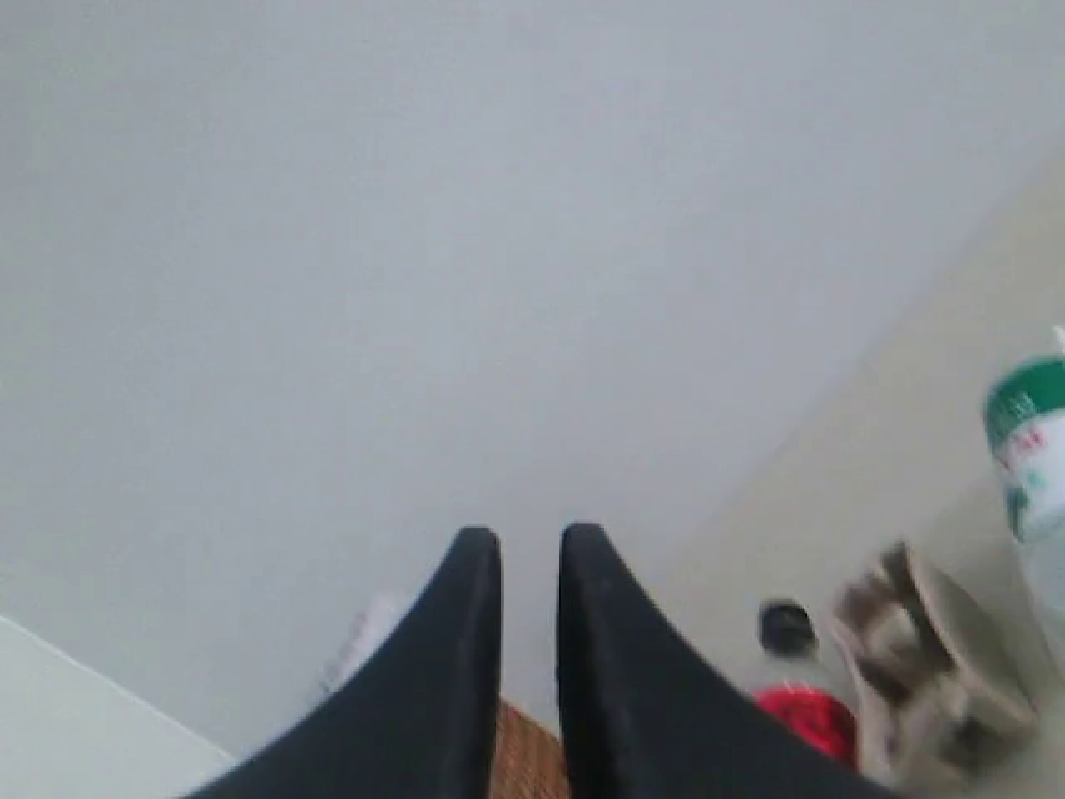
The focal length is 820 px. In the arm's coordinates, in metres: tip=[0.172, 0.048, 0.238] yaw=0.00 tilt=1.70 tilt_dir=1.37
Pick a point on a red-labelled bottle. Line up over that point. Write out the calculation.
Red-labelled bottle: at (817, 718)
Where the gripper would land: below the image
Offset right in the image ≈ -0.062 m
Offset up in the image ≈ 0.266 m
Image right, in the arm's axes = (cos(yaw), sin(yaw)) = (cos(0.00), sin(0.00)) = (1.000, 0.000)
Image up, in the arm's axes = (-sin(yaw), cos(yaw)) = (0.000, 1.000)
Move = offset right · image right + offset up · image up = -0.062 · (1.000, 0.000) + 0.266 · (0.000, 1.000) = (-0.062, 0.266) m
Target = tip + move = (0.172, 0.048) + (-0.062, 0.266) = (0.110, 0.314) m
Distance to move = √((-0.062)² + 0.266²) = 0.273 m
Already lined up (within 0.02 m)? 0.273 ≥ 0.02, so no
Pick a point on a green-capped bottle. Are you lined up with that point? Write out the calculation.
Green-capped bottle: at (1037, 450)
Where the gripper would land: below the image
Offset right in the image ≈ 0.095 m
Offset up in the image ≈ 0.213 m
Image right, in the arm's axes = (cos(yaw), sin(yaw)) = (cos(0.00), sin(0.00)) = (1.000, 0.000)
Image up, in the arm's axes = (-sin(yaw), cos(yaw)) = (0.000, 1.000)
Move = offset right · image right + offset up · image up = 0.095 · (1.000, 0.000) + 0.213 · (0.000, 1.000) = (0.095, 0.213) m
Target = tip + move = (0.172, 0.048) + (0.095, 0.213) = (0.267, 0.261) m
Distance to move = √(0.095² + 0.213²) = 0.233 m
Lined up (within 0.02 m)? 0.233 ≥ 0.02, so no
